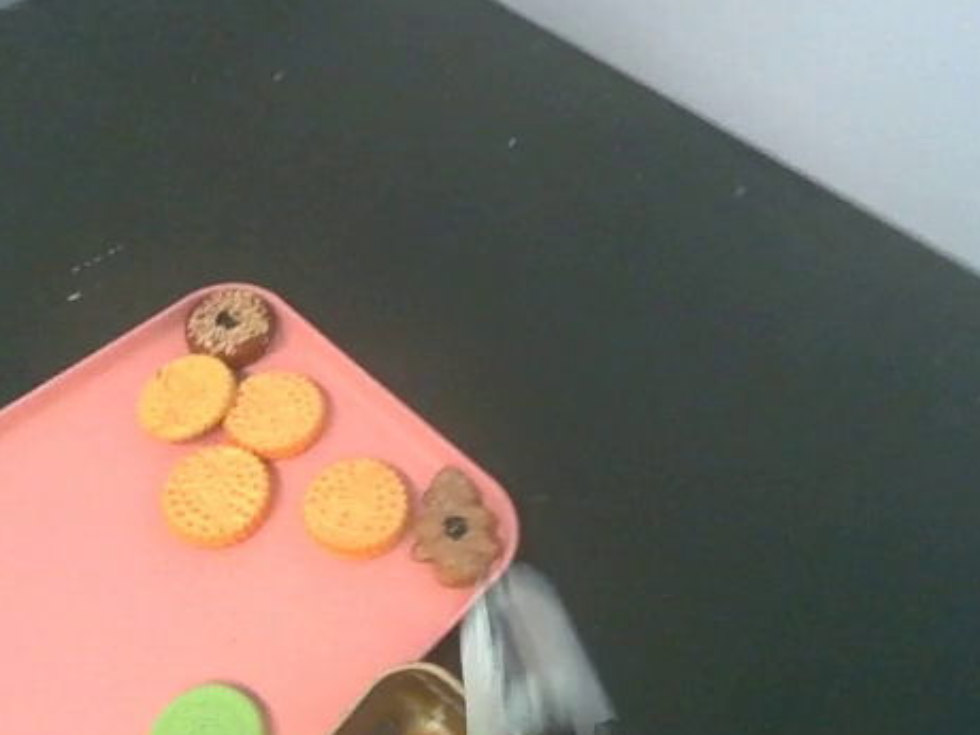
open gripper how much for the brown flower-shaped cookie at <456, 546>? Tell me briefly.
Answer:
Around 4.2 cm across.
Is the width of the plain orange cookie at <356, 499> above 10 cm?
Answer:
No.
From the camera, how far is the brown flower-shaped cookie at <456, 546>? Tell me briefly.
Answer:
About 40.2 cm from the camera.
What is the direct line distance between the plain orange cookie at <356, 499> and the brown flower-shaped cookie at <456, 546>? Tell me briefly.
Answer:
Around 5.0 cm, point to point.
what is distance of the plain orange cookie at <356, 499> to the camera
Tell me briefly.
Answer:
41.3 cm from the camera.
